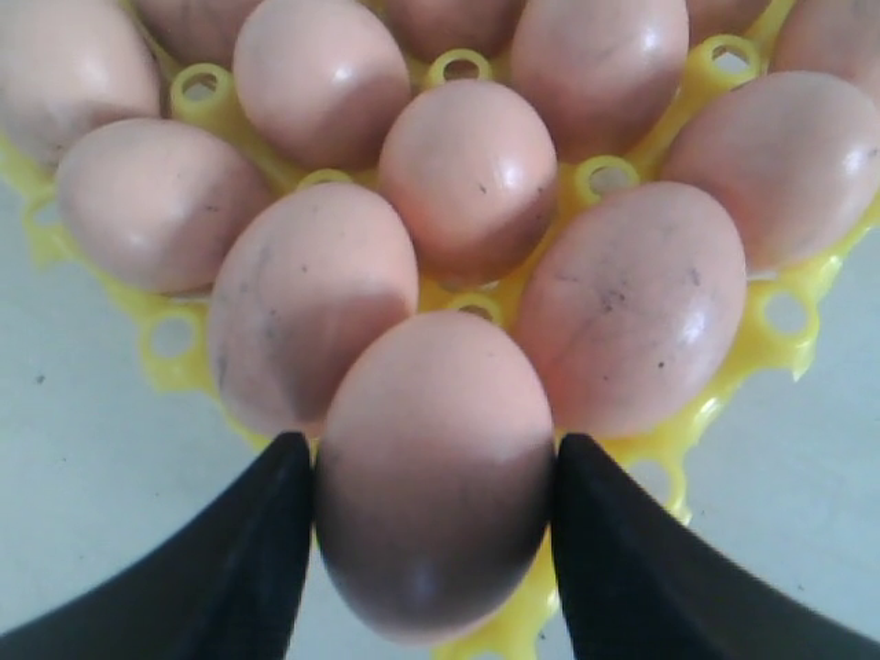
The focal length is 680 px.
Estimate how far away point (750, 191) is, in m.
0.147
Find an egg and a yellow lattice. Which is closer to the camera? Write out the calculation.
Egg: at (432, 535), depth ≈ 10.1 cm
Yellow lattice: at (770, 338), depth ≈ 15.1 cm
Depths: 10.1 < 15.1
Closer: egg
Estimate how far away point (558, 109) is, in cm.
16.6
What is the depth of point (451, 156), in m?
0.144
